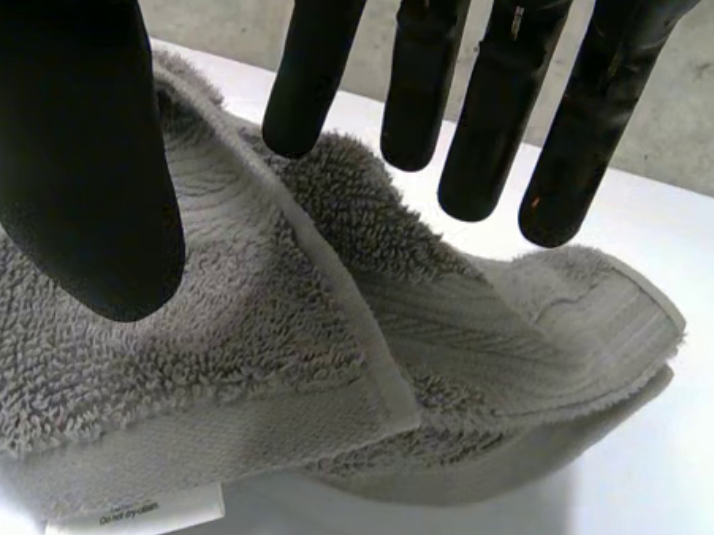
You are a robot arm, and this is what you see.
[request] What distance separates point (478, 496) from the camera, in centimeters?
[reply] Roughly 30.1 centimeters from the viewpoint.
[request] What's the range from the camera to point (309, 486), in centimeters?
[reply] Maybe 29.0 centimeters.
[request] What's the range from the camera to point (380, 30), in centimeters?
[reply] Somewhere near 65.1 centimeters.
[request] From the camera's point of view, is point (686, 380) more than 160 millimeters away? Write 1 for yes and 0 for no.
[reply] 1
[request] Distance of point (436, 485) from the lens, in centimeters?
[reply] It's 29.2 centimeters away.
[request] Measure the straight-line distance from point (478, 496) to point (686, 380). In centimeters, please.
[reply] About 18.5 centimeters, straight-line.
